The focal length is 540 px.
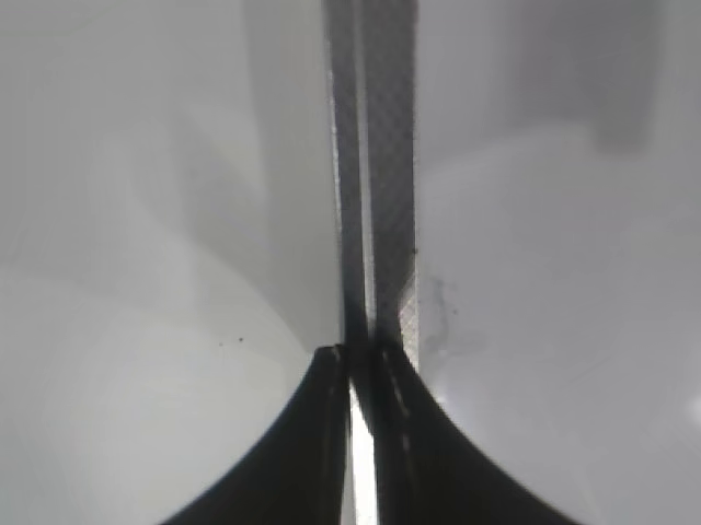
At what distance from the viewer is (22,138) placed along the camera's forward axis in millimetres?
153

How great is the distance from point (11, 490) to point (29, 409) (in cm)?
3.7

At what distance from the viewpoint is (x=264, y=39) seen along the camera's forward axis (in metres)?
0.14

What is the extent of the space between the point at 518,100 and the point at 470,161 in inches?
0.81

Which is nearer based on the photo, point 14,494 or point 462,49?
point 462,49

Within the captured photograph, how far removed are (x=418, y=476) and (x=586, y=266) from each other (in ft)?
0.38

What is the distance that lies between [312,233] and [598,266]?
3.43 inches

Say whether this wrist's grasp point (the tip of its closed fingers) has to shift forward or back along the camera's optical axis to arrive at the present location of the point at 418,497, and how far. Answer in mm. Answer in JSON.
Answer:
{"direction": "back", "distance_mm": 53}

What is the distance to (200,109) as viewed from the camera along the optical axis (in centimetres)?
14.7

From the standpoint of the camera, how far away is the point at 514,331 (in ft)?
0.57

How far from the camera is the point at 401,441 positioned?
82 mm

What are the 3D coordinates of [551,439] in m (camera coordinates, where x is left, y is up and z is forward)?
(-0.068, -0.066, 0.184)

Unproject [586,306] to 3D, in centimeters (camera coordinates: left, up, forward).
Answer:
(-7.3, -1.9, 16.9)

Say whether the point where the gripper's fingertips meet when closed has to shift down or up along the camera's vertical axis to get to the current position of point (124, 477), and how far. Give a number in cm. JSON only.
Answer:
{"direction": "down", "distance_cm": 4.5}

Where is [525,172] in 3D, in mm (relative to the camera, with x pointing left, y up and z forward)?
(-50, 21, 155)

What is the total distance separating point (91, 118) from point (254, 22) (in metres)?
0.05

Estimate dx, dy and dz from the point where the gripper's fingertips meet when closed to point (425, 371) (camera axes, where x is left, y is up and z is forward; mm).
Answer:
(-21, -6, 54)

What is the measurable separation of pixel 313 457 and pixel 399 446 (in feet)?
0.04

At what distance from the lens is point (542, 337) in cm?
17.2

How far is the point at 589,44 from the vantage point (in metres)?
0.14

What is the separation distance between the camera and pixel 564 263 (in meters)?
0.16

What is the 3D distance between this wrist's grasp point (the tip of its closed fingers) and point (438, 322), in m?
0.06

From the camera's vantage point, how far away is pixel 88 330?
0.17 meters
